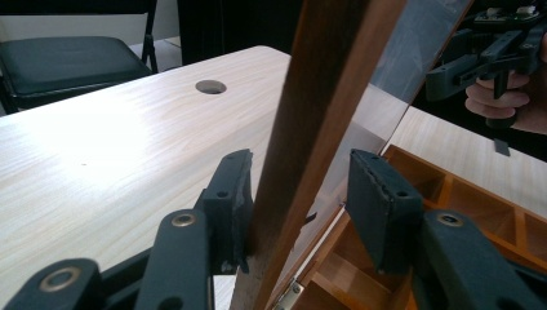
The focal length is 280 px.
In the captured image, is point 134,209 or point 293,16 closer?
point 134,209

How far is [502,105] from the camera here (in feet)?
0.853

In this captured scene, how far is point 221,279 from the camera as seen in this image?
0.220 m

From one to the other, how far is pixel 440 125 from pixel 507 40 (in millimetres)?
300

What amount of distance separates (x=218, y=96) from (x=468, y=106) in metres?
0.330

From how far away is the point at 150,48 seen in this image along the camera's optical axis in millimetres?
998

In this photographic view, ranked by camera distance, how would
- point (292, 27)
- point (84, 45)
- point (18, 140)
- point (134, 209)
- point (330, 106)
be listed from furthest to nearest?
point (292, 27)
point (84, 45)
point (18, 140)
point (134, 209)
point (330, 106)

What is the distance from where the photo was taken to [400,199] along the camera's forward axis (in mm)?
69

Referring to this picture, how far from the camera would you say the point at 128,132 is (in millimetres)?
338

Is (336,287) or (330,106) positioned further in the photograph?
(336,287)

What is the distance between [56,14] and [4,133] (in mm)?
636

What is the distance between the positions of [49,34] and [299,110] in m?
1.752

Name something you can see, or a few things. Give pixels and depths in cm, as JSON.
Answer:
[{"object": "side rail", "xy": [310, 116], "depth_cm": 5.1}]

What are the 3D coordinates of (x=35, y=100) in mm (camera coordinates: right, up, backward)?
(-678, 157, -790)

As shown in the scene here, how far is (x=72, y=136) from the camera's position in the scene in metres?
0.316

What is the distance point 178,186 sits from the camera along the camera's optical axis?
0.286 m

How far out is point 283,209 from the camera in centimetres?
6.5

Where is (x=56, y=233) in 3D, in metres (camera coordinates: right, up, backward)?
(-0.177, -0.063, -0.226)
